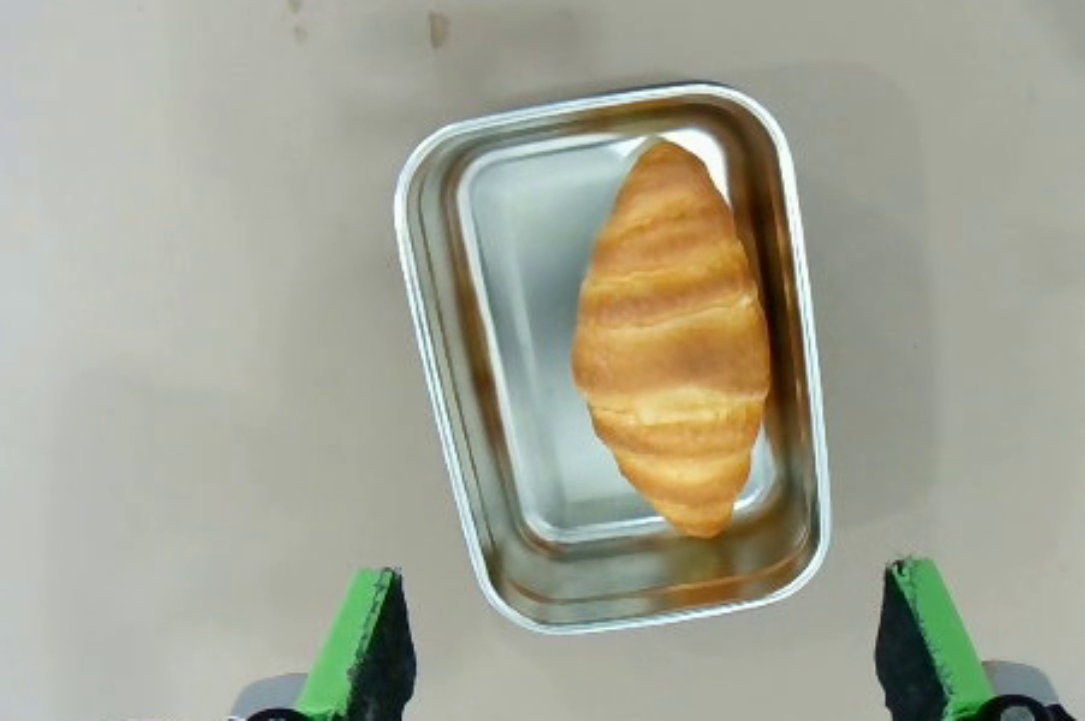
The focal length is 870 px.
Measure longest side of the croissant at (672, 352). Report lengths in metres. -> 0.139 m.
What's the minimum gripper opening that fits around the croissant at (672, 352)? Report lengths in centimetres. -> 6.5 cm.
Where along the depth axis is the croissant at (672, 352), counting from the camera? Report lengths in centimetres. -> 28.9 cm.
